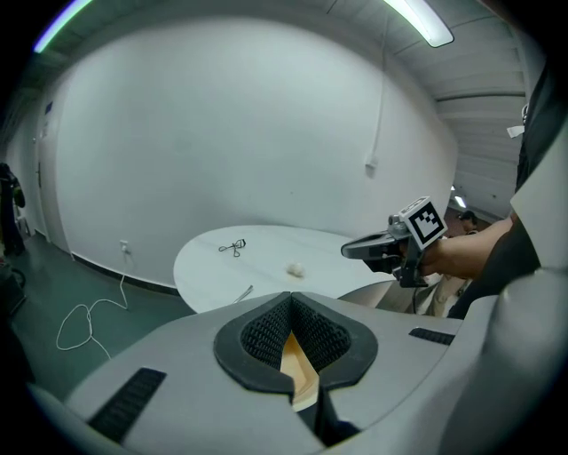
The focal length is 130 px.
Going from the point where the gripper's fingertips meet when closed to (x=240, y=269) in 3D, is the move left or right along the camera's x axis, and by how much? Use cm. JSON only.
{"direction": "left", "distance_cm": 15.3}

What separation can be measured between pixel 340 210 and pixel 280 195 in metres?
0.453

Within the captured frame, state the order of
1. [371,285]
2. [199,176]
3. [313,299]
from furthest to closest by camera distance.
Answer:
[199,176] > [371,285] > [313,299]

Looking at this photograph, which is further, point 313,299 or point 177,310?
point 177,310

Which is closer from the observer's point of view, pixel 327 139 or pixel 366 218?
pixel 327 139

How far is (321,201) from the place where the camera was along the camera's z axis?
88.8cm

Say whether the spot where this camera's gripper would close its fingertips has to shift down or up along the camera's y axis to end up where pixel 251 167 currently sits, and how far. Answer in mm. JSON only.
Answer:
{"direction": "up", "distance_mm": 394}

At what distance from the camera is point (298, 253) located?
1.921 feet

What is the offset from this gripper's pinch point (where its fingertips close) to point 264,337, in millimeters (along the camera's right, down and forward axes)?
(-21, 13, -43)

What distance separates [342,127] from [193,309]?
113.1 cm

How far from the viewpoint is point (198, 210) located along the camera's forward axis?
2.428 feet

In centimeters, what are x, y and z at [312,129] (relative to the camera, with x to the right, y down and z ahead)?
(16.0, -59.6, 71.2)

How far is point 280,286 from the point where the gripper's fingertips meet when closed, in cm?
29.3

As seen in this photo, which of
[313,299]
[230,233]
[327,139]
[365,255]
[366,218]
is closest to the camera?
[313,299]

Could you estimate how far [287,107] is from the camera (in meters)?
0.637

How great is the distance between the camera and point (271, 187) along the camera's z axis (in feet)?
2.594

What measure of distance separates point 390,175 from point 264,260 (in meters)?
1.203

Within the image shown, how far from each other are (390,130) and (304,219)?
1.036 meters

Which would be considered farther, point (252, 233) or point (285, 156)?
point (285, 156)

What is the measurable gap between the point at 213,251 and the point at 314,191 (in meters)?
0.685

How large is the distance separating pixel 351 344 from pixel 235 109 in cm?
94.7

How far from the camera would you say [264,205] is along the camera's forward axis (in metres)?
0.822

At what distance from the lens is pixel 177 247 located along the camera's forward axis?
30.88 inches

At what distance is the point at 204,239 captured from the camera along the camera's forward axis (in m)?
0.501

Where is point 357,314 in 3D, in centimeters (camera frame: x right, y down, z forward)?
(3.9, 4.9, 6.2)

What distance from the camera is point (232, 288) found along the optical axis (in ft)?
1.063

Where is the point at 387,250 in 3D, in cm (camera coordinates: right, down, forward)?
(17.9, 4.2, 20.5)
